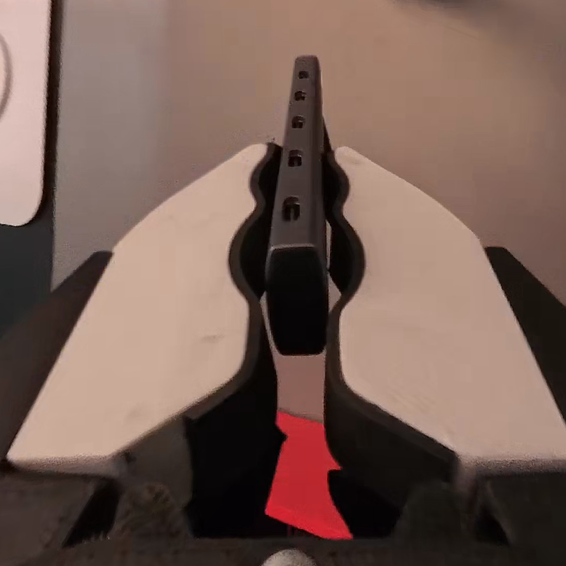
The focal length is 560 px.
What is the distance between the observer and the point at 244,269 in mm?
93

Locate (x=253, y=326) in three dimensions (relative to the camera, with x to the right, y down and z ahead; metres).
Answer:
(-0.004, 0.005, 0.082)

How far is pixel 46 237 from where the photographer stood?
428mm

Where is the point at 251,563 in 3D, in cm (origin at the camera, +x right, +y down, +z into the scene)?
(-0.3, 2.5, 5.7)

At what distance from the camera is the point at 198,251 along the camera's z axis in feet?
0.31

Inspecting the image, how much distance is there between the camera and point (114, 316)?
0.278 ft

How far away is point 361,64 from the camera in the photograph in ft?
0.92

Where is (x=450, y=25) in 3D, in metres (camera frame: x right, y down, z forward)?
(0.081, -0.126, 0.253)

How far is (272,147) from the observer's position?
125mm

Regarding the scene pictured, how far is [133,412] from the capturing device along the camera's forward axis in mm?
73

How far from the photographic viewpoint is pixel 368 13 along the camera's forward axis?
0.27m

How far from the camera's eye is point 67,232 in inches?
16.33
